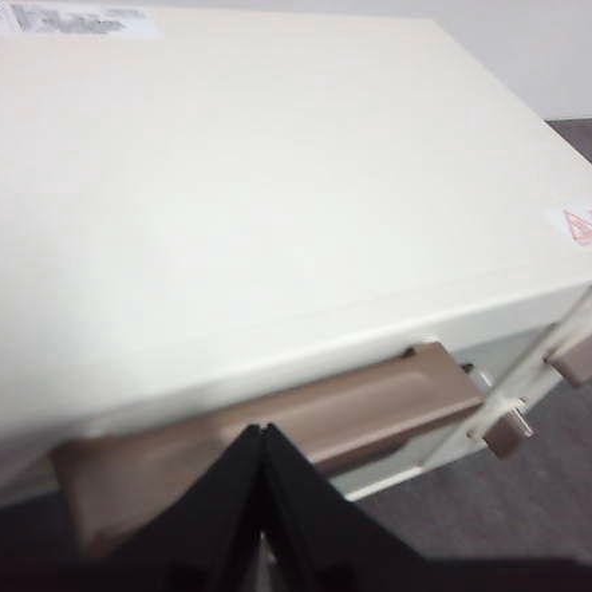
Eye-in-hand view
If the gripper moves 12 centimeters in the direction it points, is it still short of the beige handle located at (350,418), or not? Return JSON.
Answer: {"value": false}
Relative to the gripper, how far over to the left or right is the white sticker located at (588,227)? Give it in cm. No need to be exact. Return JSON. Positive means right.
Answer: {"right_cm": 14}
What is the projected distance from the fingertips to the white sticker located at (588,227) along the approach direction? Give it in cm. No need to be exact. Return JSON.
Answer: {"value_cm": 15}
